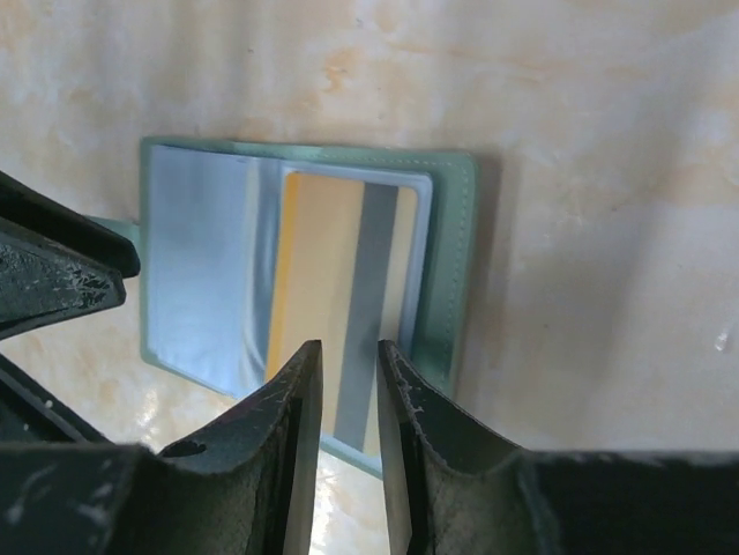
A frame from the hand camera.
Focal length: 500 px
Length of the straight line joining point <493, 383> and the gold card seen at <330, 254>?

0.066 m

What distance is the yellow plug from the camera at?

I can't tell, because I don't see any yellow plug.

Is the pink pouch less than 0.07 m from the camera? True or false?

I don't see a pink pouch.

